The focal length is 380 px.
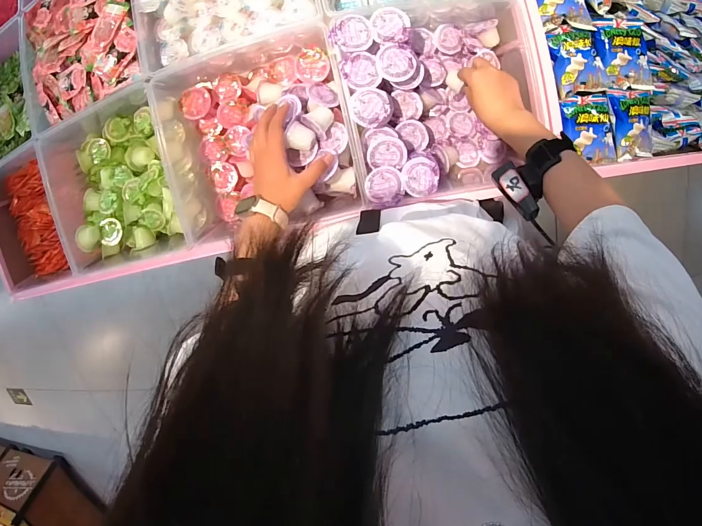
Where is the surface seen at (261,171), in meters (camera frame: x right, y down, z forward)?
(-0.110, -0.112, 0.452)

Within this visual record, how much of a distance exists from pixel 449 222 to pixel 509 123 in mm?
205

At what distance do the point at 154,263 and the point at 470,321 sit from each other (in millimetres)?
528

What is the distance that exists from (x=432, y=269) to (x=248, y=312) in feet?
0.41

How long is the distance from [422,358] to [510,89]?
1.256 feet

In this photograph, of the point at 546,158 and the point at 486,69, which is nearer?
the point at 546,158

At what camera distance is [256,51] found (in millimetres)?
500

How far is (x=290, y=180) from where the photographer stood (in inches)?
16.99

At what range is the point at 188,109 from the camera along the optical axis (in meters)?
0.48

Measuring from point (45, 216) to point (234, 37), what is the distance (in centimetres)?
52.3

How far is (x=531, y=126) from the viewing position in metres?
0.42

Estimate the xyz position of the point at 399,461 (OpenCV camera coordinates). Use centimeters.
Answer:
(2.3, 9.7, 16.7)

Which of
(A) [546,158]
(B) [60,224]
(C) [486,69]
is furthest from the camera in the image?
(B) [60,224]

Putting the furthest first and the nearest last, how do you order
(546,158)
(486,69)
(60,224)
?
(60,224)
(486,69)
(546,158)

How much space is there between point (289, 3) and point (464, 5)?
10.54 inches

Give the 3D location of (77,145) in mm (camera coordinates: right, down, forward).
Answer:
(-492, -208, 531)

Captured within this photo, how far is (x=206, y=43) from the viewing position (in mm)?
424

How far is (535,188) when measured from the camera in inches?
15.24

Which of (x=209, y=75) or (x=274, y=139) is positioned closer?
(x=274, y=139)

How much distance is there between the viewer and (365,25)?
386 mm

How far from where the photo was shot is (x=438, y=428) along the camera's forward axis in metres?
0.17

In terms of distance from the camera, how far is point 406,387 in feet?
0.63

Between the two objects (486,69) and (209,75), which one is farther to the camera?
(209,75)
